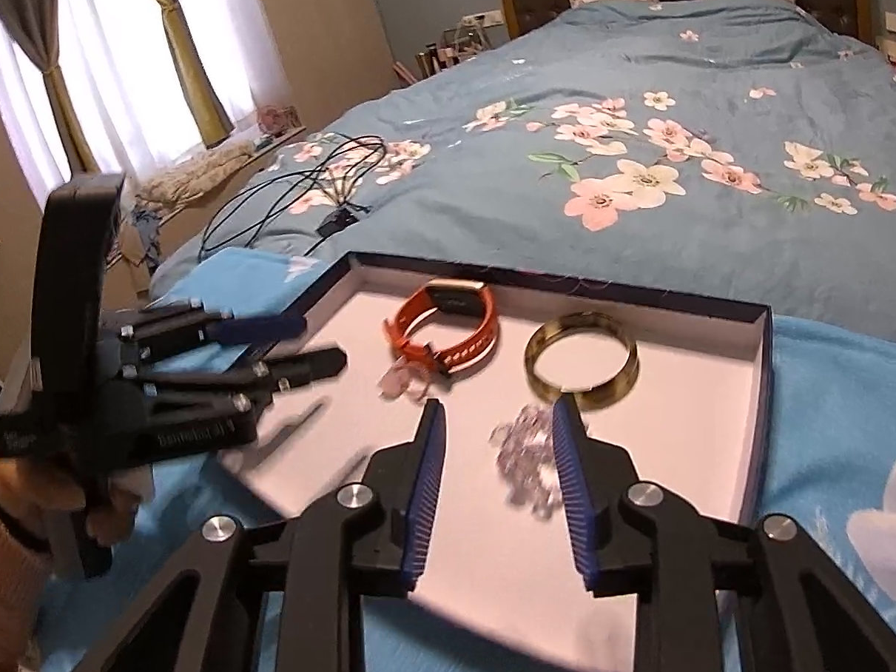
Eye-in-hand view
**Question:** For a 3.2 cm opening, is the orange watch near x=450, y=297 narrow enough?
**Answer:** No

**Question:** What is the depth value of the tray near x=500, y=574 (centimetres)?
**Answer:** 16.6

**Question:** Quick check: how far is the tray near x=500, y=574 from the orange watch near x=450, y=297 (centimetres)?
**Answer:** 17.5

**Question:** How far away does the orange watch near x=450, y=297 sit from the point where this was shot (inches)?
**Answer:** 11.5

